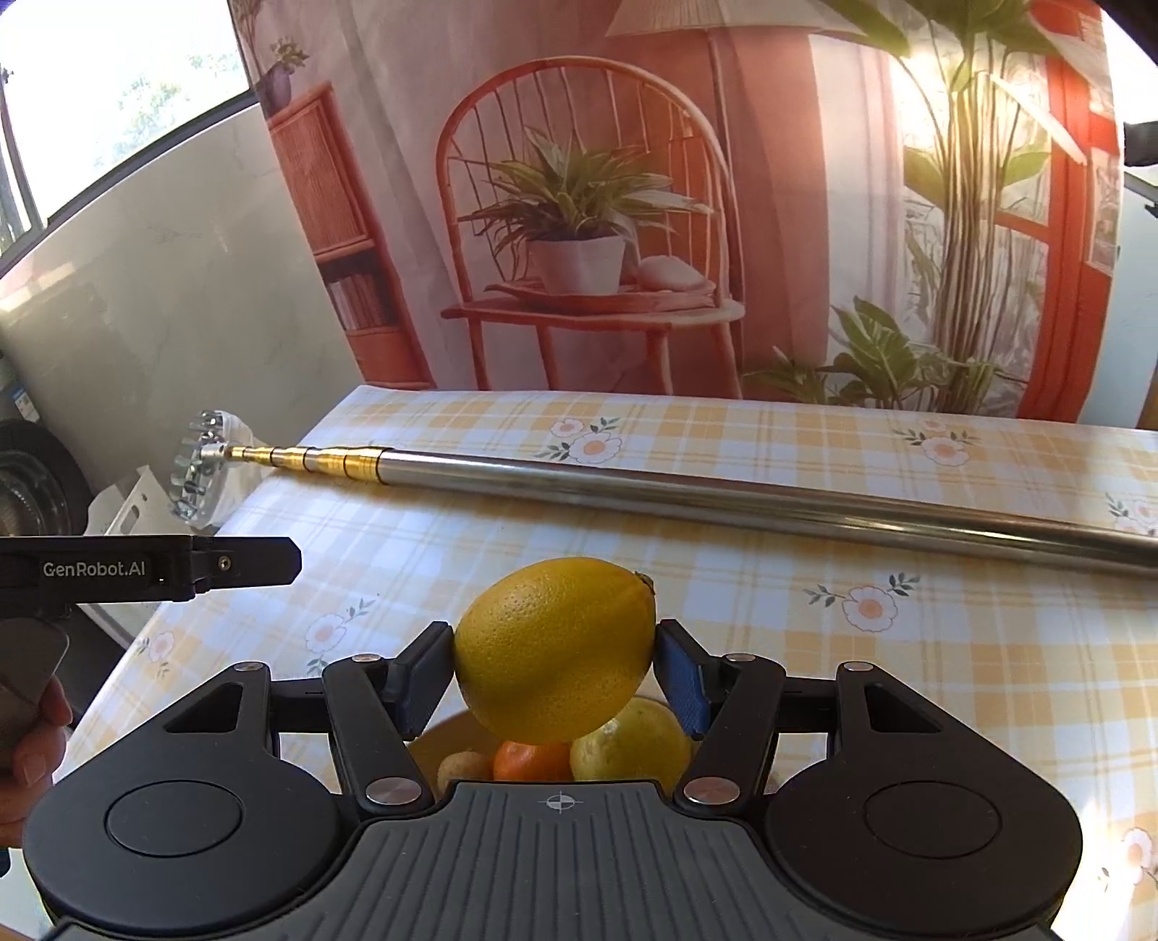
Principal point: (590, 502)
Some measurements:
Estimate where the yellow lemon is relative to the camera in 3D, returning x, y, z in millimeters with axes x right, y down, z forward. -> (0, 30, 113)
